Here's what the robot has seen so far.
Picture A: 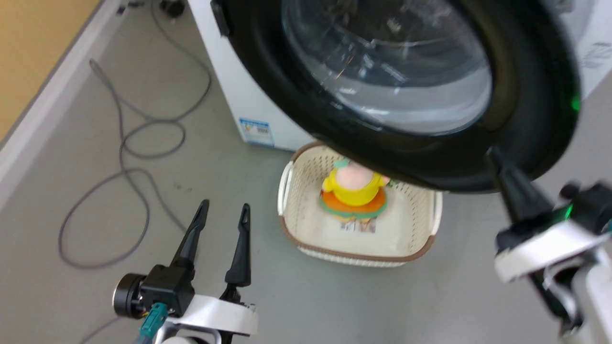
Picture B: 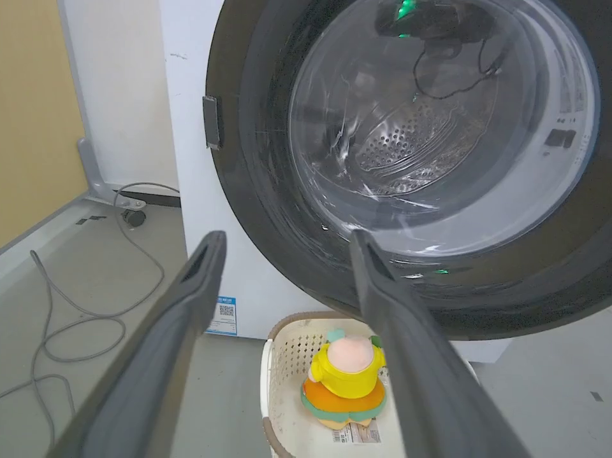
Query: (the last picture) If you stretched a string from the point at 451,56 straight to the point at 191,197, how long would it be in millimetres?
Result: 394
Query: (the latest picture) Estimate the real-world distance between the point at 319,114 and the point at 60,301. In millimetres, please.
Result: 746
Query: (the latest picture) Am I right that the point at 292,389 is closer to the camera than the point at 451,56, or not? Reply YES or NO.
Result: NO
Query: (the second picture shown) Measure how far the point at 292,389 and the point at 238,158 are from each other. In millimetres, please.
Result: 428
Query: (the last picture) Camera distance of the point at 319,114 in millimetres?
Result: 414
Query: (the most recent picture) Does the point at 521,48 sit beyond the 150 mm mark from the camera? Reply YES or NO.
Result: YES
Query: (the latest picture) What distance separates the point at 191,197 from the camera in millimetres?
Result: 461
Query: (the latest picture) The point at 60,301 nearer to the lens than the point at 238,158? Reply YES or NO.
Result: NO
